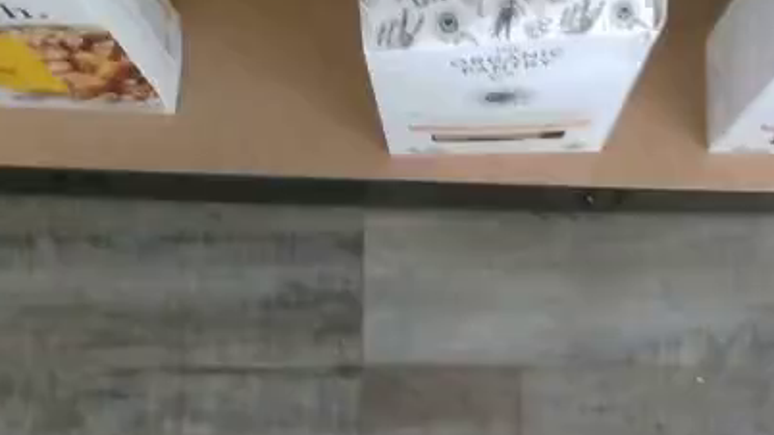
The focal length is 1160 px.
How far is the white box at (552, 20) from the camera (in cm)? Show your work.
Actual size ≈ 12.3 cm
Edges: (360, 24), (664, 19)
Apparent size = sqrt((664 - 360)^2 + (24 - 19)^2) = 304 px
Depth = focal length * actual size / apparent size = 1160 * 12.3 / 304 = 46.9 cm
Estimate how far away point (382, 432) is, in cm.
70.4
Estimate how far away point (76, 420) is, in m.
0.71
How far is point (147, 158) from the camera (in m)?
0.65
